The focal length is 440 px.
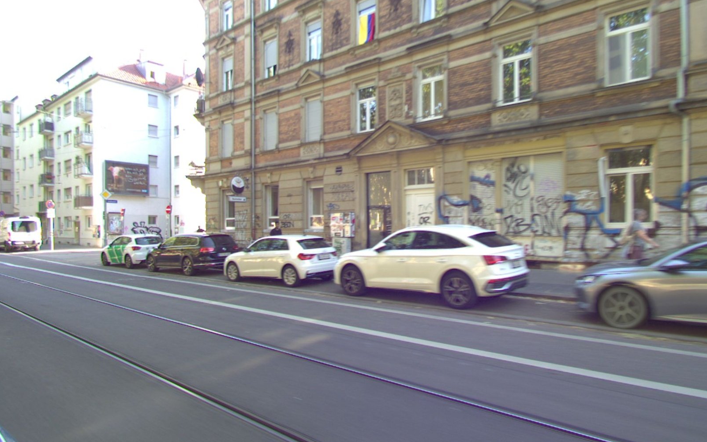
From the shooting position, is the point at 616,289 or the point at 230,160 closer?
the point at 616,289

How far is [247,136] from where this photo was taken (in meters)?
23.5

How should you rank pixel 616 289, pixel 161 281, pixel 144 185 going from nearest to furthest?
pixel 616 289 < pixel 161 281 < pixel 144 185

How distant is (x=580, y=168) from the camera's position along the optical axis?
516 inches

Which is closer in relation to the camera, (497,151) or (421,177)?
(497,151)

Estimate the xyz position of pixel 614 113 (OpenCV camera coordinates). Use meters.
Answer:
(7.31, -2.92, 12.38)

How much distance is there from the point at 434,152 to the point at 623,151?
6052mm

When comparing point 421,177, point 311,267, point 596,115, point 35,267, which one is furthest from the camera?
point 35,267

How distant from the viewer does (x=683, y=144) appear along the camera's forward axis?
11519 mm

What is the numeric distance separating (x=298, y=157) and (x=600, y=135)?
12.9 metres

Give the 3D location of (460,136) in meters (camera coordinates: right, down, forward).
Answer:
(3.81, -2.90, 15.65)

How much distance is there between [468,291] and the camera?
856cm

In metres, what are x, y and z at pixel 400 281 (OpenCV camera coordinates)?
(1.03, 1.28, 9.60)

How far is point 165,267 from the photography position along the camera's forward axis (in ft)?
54.7

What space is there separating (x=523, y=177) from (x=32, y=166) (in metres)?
56.6

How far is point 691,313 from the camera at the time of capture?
6.40m

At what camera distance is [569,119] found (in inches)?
522

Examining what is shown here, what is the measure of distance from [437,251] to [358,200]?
981cm

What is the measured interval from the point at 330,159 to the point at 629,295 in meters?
14.2

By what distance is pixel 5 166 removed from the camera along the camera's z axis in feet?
182

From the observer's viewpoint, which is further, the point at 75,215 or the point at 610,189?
the point at 75,215

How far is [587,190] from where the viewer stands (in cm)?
1297

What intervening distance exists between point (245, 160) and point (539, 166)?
49.9 feet
